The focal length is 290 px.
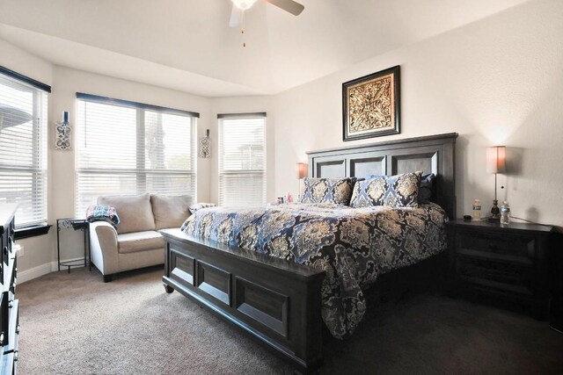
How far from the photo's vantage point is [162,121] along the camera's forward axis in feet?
15.6

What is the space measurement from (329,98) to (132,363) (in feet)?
12.7

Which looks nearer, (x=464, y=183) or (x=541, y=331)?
(x=541, y=331)

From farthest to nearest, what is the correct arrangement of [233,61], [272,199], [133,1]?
1. [272,199]
2. [233,61]
3. [133,1]

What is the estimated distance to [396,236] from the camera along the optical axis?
212 cm

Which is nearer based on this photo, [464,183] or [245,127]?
[464,183]

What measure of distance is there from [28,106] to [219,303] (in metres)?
3.39

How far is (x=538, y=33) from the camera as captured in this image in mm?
2568

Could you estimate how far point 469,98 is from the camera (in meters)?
3.01

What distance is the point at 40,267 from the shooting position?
345 cm

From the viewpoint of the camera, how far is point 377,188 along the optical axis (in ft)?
9.78

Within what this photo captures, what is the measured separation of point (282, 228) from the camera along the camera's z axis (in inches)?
76.1

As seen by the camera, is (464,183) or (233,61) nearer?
(464,183)

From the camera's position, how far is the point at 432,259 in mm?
2744

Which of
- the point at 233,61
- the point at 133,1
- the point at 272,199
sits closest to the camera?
the point at 133,1

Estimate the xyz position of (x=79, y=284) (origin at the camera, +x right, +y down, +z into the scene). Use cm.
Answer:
(-216, 105, 312)

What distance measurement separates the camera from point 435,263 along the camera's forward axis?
2.80 m

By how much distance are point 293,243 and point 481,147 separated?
2.37m

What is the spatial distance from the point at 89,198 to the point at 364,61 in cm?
419

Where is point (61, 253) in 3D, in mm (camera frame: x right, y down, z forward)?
(-2808, 841, 3709)

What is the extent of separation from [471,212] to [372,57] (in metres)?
2.24

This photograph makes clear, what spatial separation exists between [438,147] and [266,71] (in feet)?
9.08

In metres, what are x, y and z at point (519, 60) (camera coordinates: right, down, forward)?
(2.19, -1.17, 2.68)
